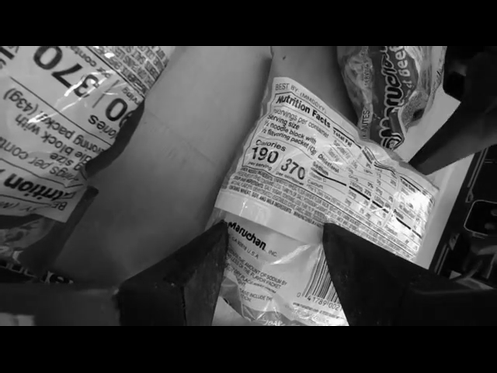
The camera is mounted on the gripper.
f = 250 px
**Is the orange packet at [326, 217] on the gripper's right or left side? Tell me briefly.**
Pretty sure it's right.

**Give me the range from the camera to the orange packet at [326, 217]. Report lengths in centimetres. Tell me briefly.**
The depth is 10.2 cm.

